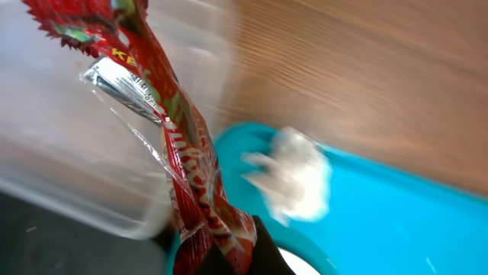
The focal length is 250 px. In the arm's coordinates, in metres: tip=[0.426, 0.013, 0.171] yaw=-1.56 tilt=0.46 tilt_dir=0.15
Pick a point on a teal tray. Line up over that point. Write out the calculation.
Teal tray: at (404, 225)
Where the gripper would land: (254, 169)
Gap right in the image ≈ 0.157 m
Gap up in the image ≈ -0.057 m
Image right, in the arm's axes = (cos(yaw), sin(yaw)) = (cos(-1.56), sin(-1.56)) = (0.011, -1.000)
Image up, in the arm's axes = (-sin(yaw), cos(yaw)) = (1.000, 0.011)
Move = gap right · image right + gap up · image up = 0.157 · (0.011, -1.000) + (-0.057) · (1.000, 0.011) = (-0.055, -0.158) m
Goal = tip + move = (0.426, 0.013) + (-0.055, -0.158) = (0.371, -0.145) m
Distance to move = √((-0.055)² + (-0.158)²) = 0.167 m
Lined up before moving (within 0.02 m)? 0.167 ≥ 0.02, so no
